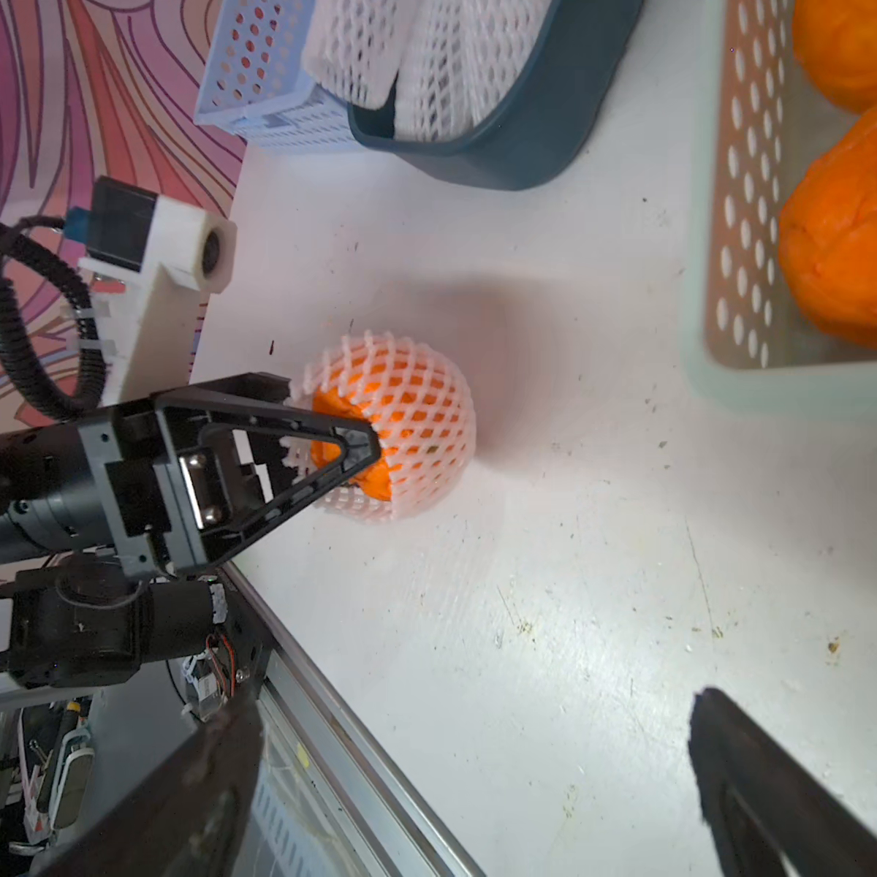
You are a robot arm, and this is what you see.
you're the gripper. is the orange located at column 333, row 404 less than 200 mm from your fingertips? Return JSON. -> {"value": true}
